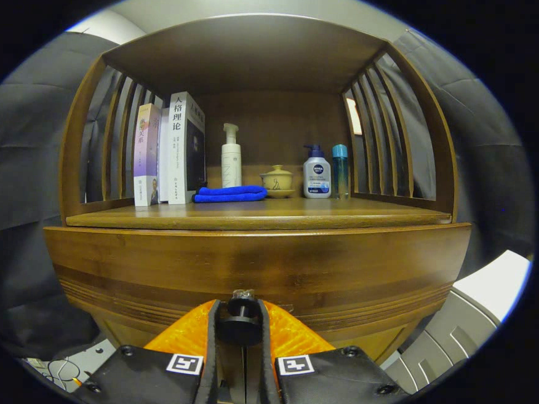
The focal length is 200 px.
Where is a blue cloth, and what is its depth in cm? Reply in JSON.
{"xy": [231, 193], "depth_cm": 37.5}
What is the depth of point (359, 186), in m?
0.463
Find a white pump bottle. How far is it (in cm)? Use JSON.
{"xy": [231, 157], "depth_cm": 41.8}
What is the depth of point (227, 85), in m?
0.436
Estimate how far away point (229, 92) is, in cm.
47.7
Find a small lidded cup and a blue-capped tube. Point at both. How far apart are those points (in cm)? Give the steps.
Small lidded cup: at (277, 179), depth ≈ 42.9 cm
Blue-capped tube: at (339, 170), depth ≈ 41.4 cm
Gap across the image ≈ 15.0 cm
Depth gap = 42.9 − 41.4 = 1.5 cm
Straight-line distance = √(gap across the image² + depth gap²) = √(15.0² + 1.5²) = 15.1 cm
